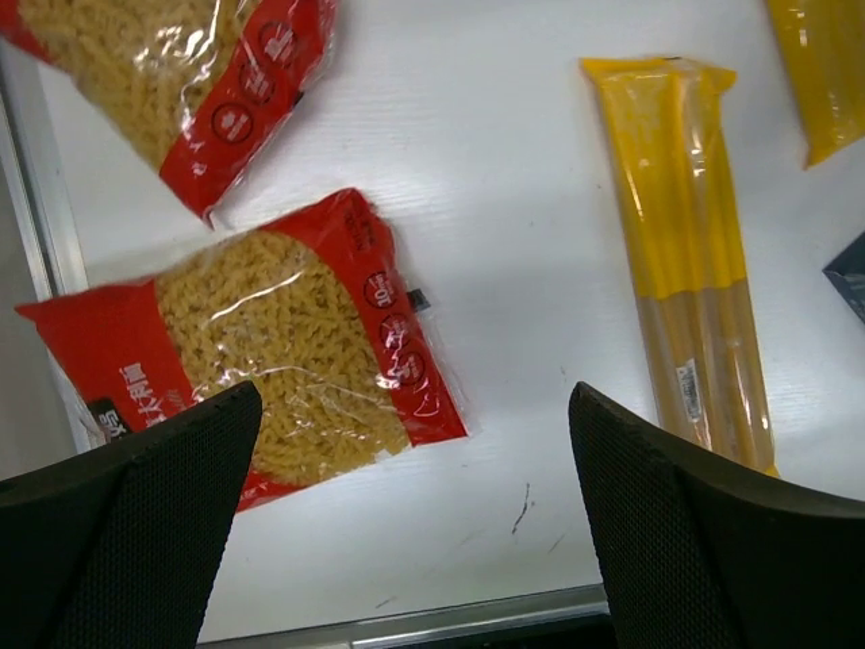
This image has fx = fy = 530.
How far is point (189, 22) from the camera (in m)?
0.271
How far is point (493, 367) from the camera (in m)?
0.365
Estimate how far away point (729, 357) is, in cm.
33.8
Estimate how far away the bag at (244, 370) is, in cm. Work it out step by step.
Real size ≈ 19.4 cm
Opposite edges: (100, 422), (411, 310)
Size in pixels = √((411 - 100)² + (422 - 310)²) = 331 px
Depth = focal length · real size / size in pixels = 530 · 19.4 / 331 = 31.1 cm
